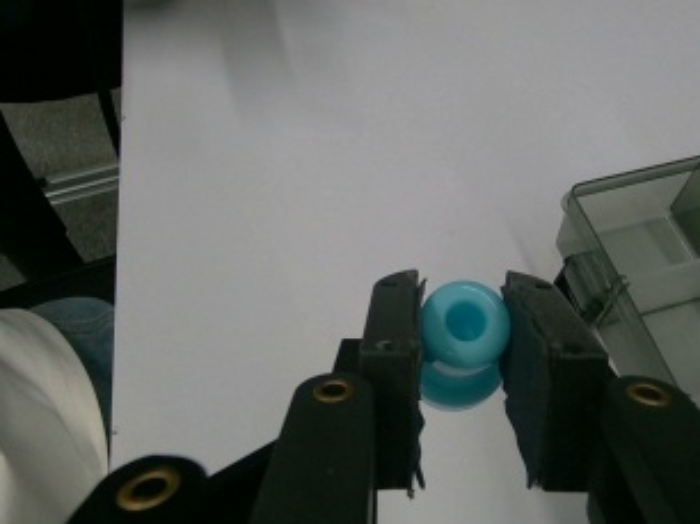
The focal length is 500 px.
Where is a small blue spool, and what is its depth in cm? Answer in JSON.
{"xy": [463, 312], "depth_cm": 9.6}
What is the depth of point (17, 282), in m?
1.100
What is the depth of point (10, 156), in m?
0.410
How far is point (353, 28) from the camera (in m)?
0.349
